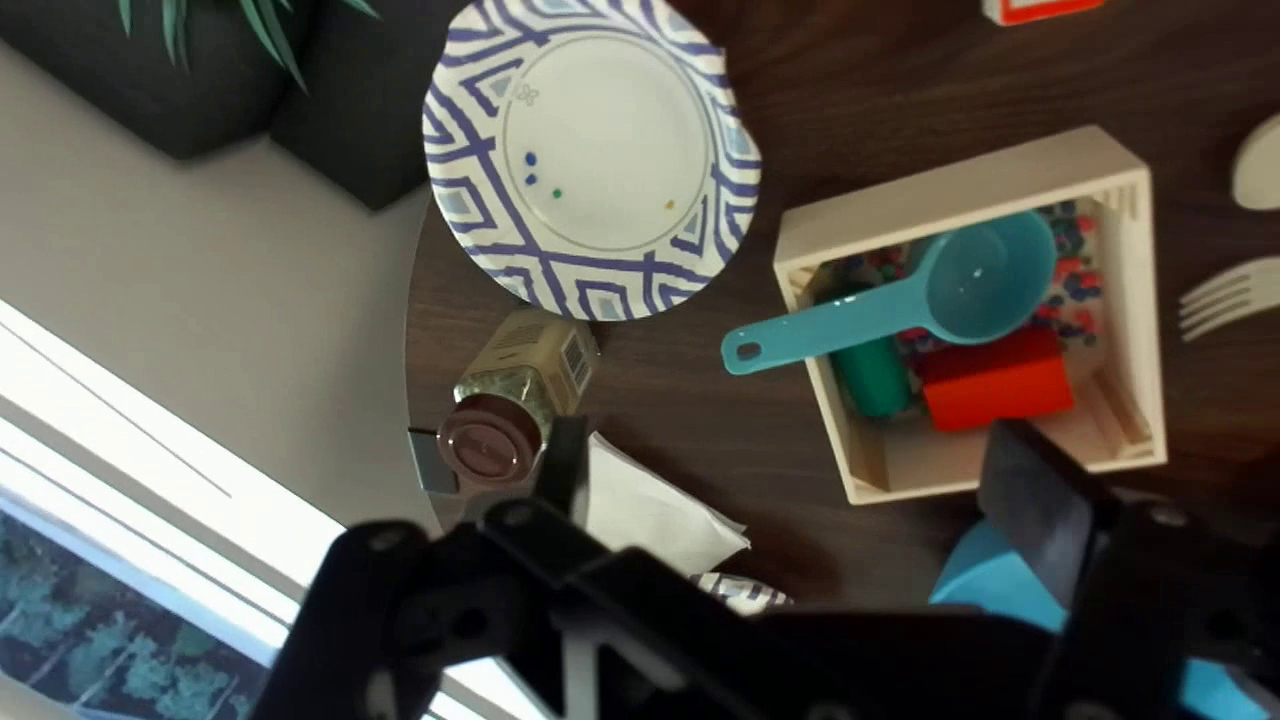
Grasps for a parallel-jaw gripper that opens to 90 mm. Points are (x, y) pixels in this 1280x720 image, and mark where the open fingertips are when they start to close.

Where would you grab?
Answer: [[927, 342], [937, 160]]

